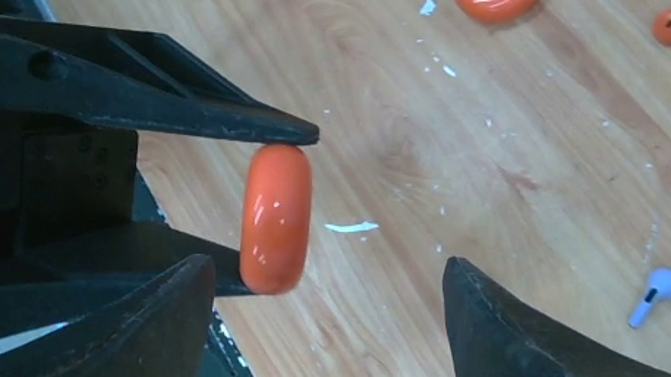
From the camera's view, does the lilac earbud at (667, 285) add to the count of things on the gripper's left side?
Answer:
No
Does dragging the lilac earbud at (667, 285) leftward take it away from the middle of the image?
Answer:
No
